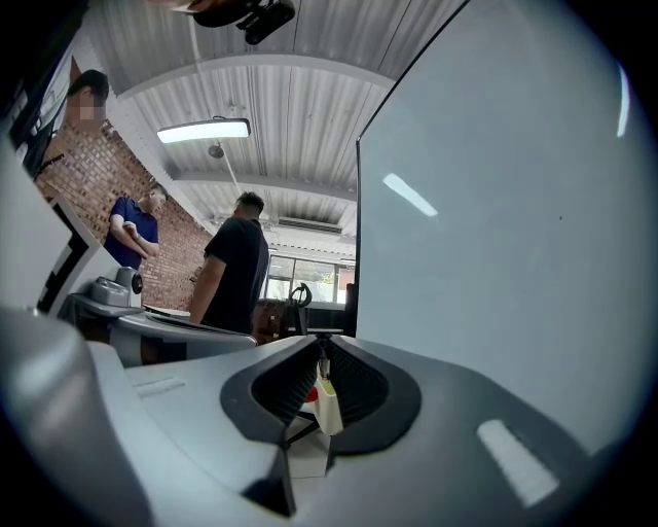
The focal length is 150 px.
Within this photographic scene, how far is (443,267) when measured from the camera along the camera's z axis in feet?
0.565

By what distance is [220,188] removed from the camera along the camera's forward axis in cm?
246.6

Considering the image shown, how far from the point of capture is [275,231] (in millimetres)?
3311

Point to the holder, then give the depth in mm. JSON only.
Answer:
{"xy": [328, 403], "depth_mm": 182}

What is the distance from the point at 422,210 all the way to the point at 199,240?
4.249 m

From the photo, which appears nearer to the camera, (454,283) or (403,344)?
(454,283)

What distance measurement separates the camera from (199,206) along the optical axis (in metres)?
2.887

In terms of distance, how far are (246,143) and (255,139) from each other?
0.164 metres

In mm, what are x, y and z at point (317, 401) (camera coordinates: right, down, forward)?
(-20, 243, 213)

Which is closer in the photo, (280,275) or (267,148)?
(267,148)

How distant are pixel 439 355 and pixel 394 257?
0.557 feet

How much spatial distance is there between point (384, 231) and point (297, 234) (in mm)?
3176

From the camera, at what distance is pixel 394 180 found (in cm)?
29.3

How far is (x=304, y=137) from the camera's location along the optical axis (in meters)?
1.558

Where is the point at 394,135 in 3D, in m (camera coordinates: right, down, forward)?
(0.160, -0.307, 0.301)

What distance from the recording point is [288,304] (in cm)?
150.0

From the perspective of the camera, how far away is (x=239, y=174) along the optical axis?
2.078 m

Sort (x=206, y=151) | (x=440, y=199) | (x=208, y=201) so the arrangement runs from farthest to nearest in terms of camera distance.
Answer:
(x=208, y=201) → (x=206, y=151) → (x=440, y=199)
